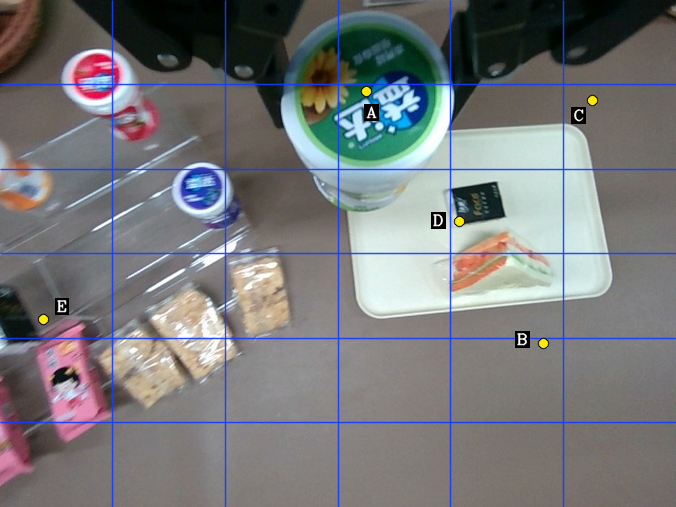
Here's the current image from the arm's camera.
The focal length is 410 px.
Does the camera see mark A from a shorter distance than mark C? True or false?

True

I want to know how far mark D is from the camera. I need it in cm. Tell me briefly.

The camera is 57.2cm from mark D.

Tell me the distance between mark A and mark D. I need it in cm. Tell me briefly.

approx 47.7cm

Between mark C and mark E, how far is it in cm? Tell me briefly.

Just about 87.1cm.

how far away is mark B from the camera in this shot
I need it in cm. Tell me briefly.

About 58.0cm.

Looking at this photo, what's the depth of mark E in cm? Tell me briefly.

It's 53.7cm away.

